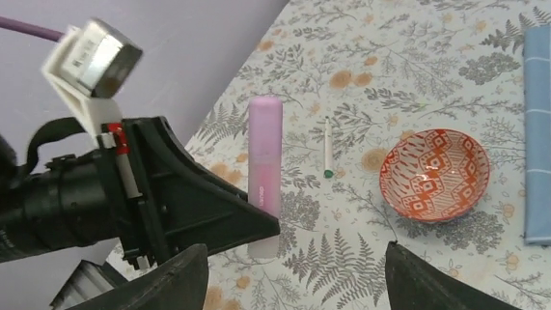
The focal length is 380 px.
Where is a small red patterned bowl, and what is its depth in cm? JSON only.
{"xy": [433, 176], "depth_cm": 46.4}
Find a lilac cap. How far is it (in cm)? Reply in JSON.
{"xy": [264, 108], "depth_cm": 25.8}
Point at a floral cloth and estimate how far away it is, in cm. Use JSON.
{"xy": [395, 58], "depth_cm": 59.6}
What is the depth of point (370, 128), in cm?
55.4
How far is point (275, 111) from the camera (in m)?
0.26
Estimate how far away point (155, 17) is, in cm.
64.4
